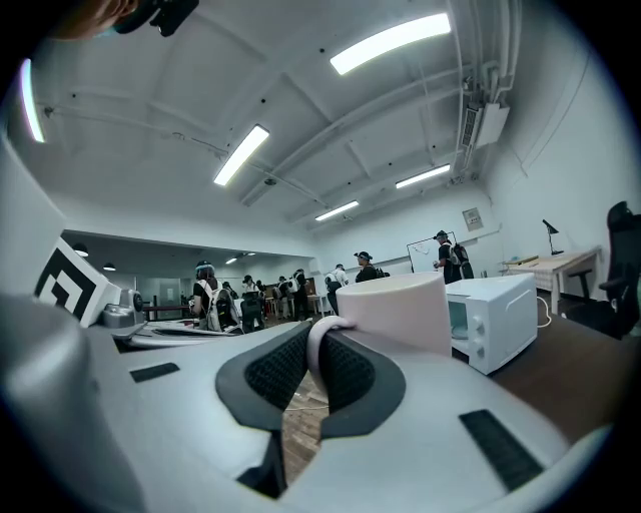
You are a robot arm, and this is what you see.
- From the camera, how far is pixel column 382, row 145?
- Around 2500 mm.
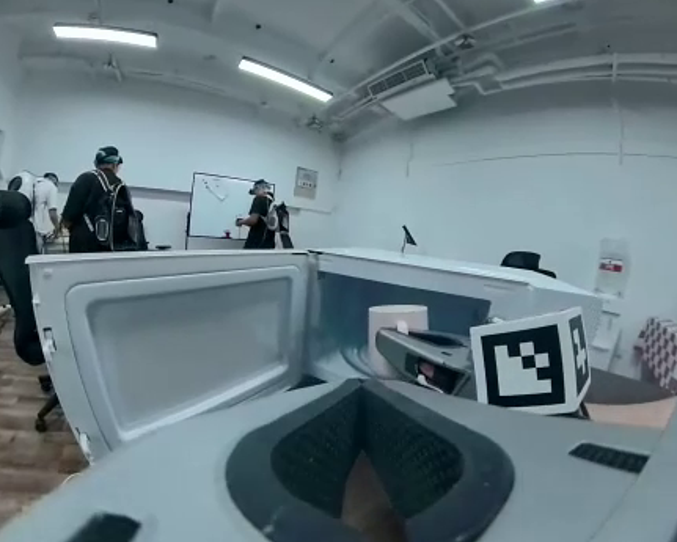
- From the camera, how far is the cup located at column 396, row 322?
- Around 273 mm.
